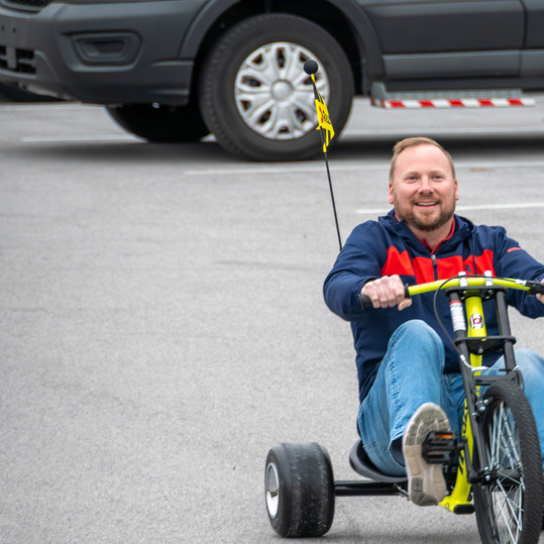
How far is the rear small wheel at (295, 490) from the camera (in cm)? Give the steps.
Edge pixels: (298, 442), (298, 537)
True size ≈ 25.7 cm
Size in the image = 537 − 442 = 95 px
Focal length ≈ 8520 px
Distance from the camera = focal length × true size ÷ size in the image = 8520 × 25.7 ÷ 95 = 2304.9 cm
